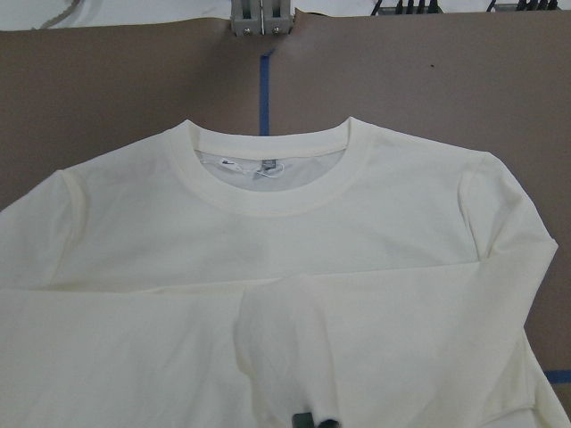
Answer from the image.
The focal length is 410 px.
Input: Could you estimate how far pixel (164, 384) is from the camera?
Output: Somewhere near 33.0 centimetres.
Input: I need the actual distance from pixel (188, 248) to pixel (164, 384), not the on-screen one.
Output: My estimate is 11.5 centimetres.
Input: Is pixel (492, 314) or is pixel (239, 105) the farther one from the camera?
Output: The more distant is pixel (239, 105).
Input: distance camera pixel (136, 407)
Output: Approximately 32.3 centimetres.
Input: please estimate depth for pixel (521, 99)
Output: 43.9 centimetres, roughly.
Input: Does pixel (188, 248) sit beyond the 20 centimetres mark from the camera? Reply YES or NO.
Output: YES.
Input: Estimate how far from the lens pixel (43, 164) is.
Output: It's about 41.2 centimetres away.
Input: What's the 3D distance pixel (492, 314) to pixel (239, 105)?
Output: About 31.3 centimetres apart.
